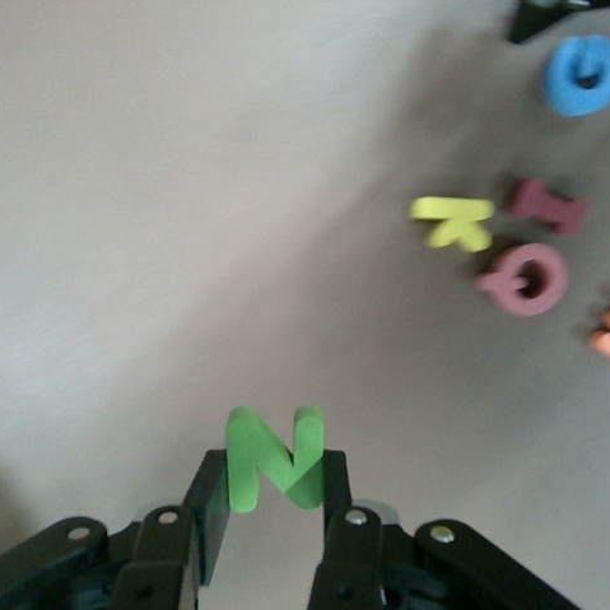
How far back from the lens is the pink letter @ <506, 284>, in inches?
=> 8.7 in
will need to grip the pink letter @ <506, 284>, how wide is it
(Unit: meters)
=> 0.035 m
